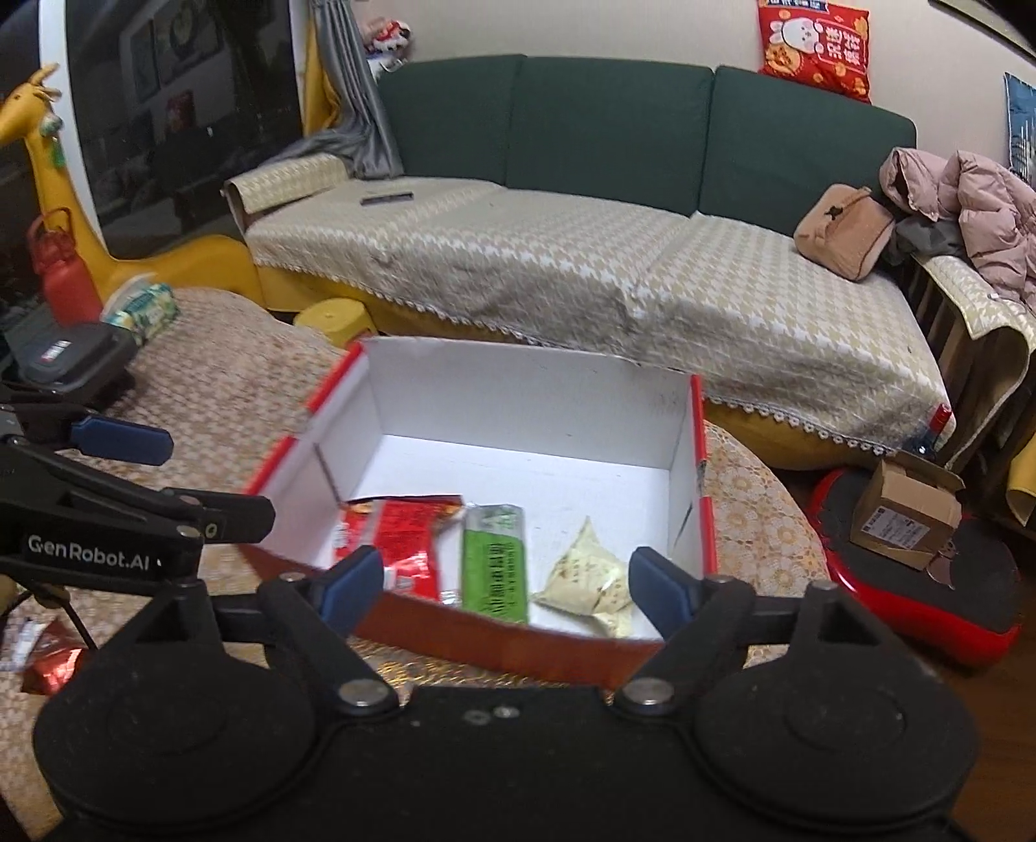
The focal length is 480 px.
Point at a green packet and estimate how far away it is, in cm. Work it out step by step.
Pixel: (494, 589)
Edges: (461, 563), (525, 563)
Size in pixels = 525 − 461 = 64 px
Physical size ≈ 4.4 cm
Distance = focal length × physical size / size in pixels = 480 × 4.4 / 64 = 33.0 cm
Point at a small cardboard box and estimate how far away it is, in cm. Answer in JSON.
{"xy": [908, 513], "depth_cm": 61.3}
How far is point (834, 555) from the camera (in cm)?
70.2
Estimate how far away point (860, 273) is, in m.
0.848
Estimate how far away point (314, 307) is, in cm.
127.5
